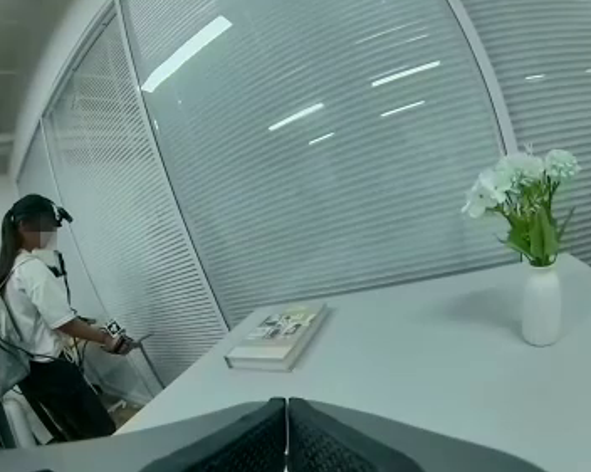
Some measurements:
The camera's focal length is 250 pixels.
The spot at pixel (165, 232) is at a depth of 101.2 centimetres.
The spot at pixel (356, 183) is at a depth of 69.8 centimetres.
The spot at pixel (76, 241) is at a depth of 136.4 centimetres.
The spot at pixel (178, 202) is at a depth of 95.0 centimetres.
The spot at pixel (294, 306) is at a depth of 69.2 centimetres.
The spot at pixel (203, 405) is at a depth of 40.6 centimetres.
